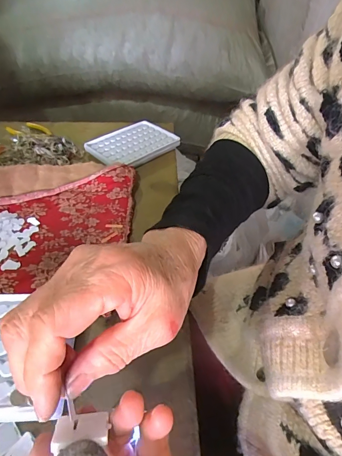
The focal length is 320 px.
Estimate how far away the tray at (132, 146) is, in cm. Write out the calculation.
Edge pixels: (83, 147), (180, 139)
True size ≈ 16.1 cm
Size in the image = √((180 - 83)² + (147 - 139)²) = 97 px
Depth = focal length × true size / size in the image = 320 × 16.1 / 97 = 53.1 cm
